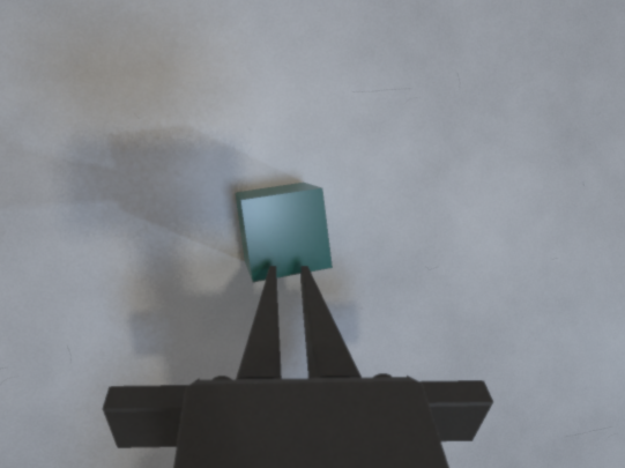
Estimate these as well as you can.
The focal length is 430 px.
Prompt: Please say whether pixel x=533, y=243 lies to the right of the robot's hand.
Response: yes

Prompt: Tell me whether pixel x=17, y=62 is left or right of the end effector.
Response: left

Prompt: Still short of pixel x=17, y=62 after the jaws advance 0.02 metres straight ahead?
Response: yes

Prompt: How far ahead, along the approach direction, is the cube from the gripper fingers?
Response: About 0.011 metres.

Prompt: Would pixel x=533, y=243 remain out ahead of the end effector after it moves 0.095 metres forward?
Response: no

